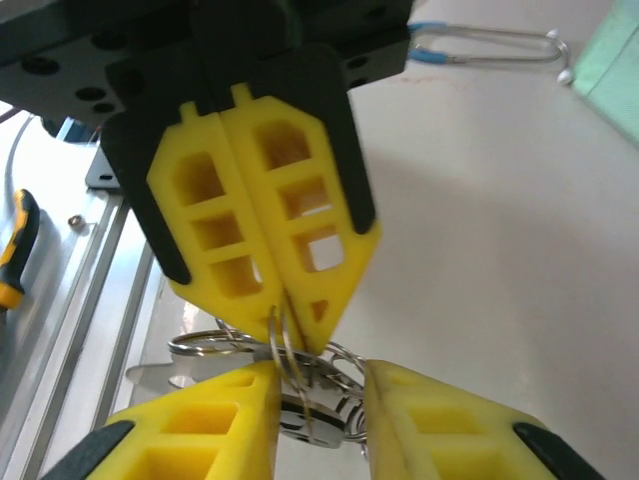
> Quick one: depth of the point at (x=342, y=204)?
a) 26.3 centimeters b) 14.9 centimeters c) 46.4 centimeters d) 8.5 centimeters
d)
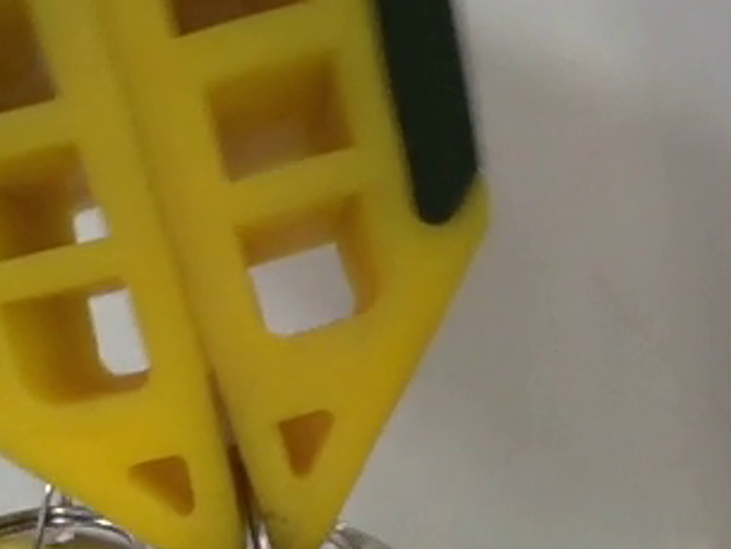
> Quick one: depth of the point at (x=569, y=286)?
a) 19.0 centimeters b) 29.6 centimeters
b)
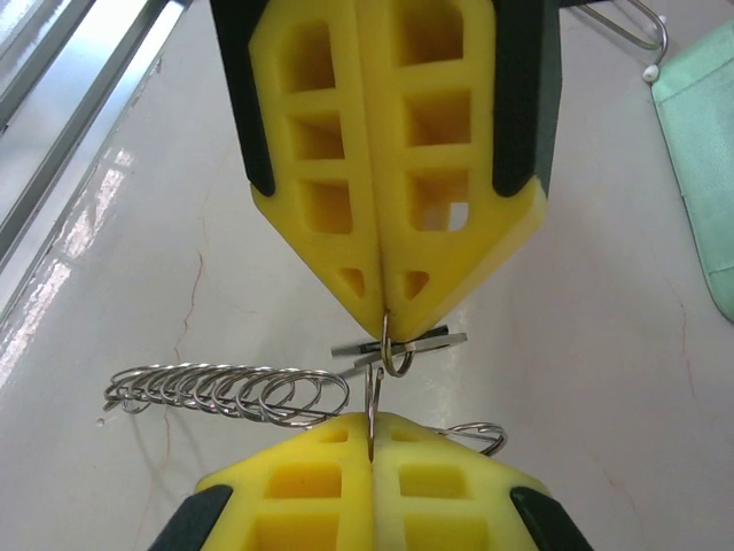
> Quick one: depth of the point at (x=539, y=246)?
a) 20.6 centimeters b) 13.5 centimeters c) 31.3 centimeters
c)
